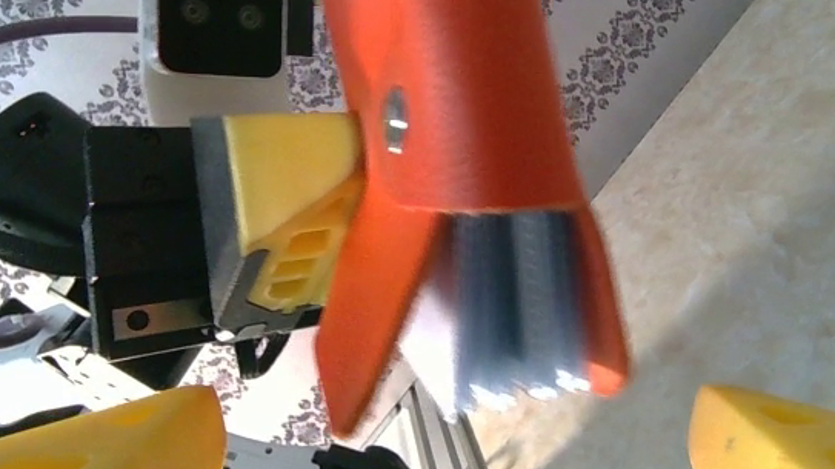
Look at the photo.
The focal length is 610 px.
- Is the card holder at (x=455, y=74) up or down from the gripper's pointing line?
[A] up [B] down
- A
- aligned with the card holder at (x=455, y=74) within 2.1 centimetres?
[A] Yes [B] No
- B
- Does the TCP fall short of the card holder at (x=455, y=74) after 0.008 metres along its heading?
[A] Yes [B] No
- A
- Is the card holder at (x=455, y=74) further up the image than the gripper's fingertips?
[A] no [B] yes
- B
